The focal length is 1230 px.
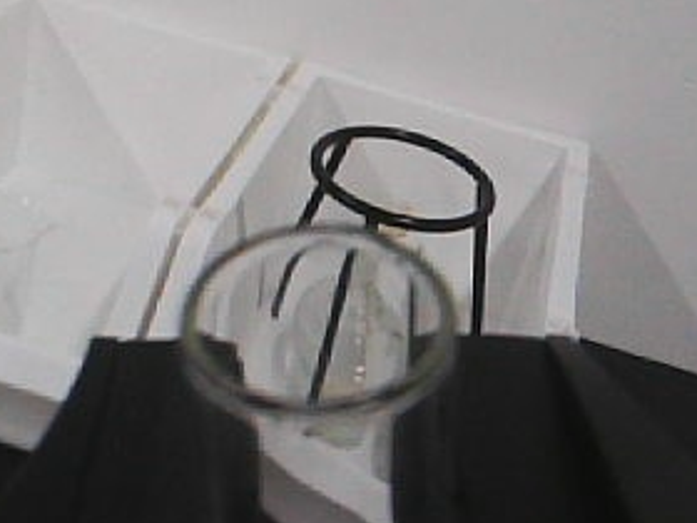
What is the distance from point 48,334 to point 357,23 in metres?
0.214

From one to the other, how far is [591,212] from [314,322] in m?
0.539

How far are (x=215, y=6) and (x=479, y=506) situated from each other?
0.560 m

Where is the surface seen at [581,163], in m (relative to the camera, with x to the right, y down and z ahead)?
(0.114, -0.048, 0.607)

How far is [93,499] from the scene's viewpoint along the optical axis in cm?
9.2

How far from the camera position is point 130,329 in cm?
47.6

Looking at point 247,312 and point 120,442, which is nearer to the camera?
point 120,442

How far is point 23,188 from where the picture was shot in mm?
666

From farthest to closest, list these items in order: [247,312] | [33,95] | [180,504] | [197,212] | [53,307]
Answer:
[33,95]
[53,307]
[197,212]
[247,312]
[180,504]

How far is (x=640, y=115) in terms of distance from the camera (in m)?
0.612

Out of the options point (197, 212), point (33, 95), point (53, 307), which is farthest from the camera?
point (33, 95)

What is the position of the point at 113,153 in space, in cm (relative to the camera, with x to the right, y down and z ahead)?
(-12.8, -5.9, 66.8)

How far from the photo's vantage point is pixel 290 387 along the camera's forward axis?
4.44 inches

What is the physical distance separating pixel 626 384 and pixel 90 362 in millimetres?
572

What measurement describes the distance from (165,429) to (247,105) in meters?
0.493

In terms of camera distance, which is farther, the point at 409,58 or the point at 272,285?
the point at 409,58

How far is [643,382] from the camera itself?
661 millimetres

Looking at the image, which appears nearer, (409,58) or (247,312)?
(247,312)

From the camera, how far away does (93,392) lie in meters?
0.107

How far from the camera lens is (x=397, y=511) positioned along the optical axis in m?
0.105

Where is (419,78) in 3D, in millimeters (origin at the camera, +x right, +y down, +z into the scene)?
(37, -94, 626)

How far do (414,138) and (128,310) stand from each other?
0.156 meters

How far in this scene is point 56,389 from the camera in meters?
0.470
